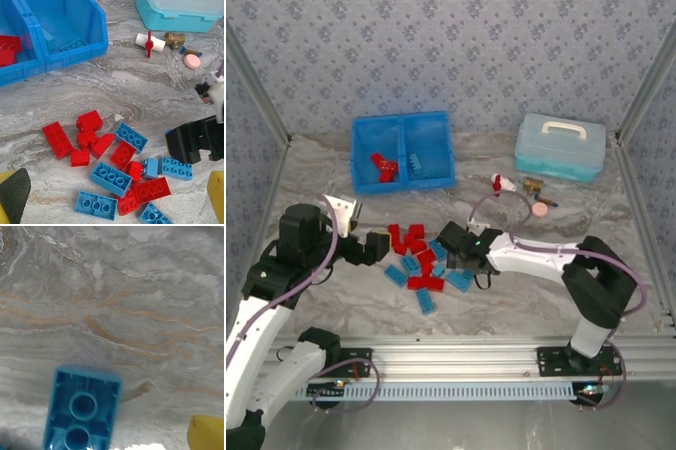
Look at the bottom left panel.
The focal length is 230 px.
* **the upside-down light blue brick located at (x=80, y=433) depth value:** 0.109 metres.
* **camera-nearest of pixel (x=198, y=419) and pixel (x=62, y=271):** Pixel (x=198, y=419).
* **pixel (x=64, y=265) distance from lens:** 0.128 metres.
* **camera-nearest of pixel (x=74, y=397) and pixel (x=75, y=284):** Pixel (x=74, y=397).
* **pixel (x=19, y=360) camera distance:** 0.126 metres.
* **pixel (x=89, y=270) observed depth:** 0.129 metres.
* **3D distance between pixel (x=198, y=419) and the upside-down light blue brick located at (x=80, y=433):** 0.053 metres.
